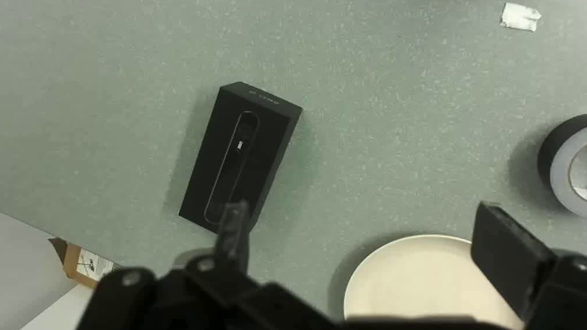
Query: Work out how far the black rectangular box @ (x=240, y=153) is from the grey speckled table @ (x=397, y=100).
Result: 22.1 centimetres.
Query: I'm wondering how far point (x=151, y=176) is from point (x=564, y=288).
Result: 67.5 centimetres.
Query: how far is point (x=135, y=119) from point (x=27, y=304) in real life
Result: 65.0 centimetres.
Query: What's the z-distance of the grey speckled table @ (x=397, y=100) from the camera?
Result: 57.8 centimetres.
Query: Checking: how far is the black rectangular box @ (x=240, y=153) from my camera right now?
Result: 57.1 centimetres.
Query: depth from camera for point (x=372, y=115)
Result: 59.2 centimetres.
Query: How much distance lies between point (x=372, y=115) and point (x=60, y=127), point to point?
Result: 52.7 centimetres.
